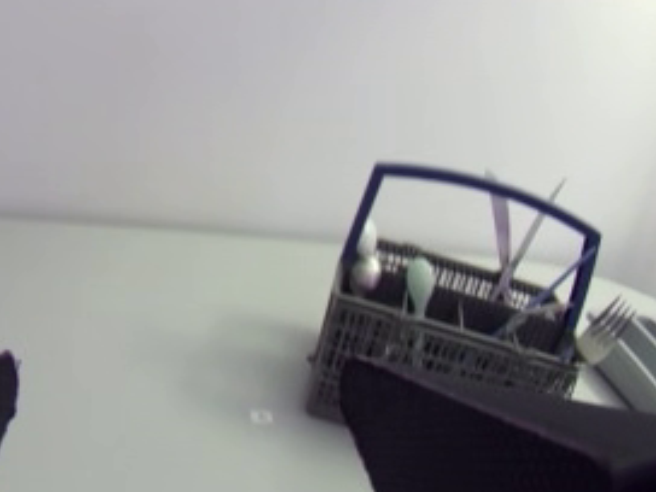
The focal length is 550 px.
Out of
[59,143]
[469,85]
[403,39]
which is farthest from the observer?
[469,85]

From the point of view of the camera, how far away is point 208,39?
66.1 centimetres

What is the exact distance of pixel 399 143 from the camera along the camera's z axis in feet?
2.673

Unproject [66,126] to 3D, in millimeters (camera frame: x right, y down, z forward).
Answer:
(-336, -160, 643)

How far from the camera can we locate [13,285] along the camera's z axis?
51.6 cm

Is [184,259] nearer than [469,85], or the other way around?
[184,259]

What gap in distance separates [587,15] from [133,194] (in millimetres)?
820

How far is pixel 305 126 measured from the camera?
2.475 feet

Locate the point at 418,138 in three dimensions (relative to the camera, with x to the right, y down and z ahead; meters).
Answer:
(0.143, -0.161, 0.821)

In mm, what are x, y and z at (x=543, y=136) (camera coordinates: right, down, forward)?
(388, -185, 898)

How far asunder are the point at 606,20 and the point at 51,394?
1021 mm

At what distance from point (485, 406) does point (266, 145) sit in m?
0.705

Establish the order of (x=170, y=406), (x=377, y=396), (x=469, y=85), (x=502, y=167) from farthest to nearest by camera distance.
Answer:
(x=502, y=167) → (x=469, y=85) → (x=170, y=406) → (x=377, y=396)

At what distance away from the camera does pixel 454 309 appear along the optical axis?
0.483m

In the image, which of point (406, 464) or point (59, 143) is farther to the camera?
point (59, 143)

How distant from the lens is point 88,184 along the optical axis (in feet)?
2.251

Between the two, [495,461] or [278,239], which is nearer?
[495,461]

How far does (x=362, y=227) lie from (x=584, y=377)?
385mm

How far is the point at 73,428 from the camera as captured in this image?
367 millimetres

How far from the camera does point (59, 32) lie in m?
0.591

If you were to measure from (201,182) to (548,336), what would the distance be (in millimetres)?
496

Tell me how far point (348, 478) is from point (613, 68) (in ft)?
2.891

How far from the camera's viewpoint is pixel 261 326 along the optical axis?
57.1cm
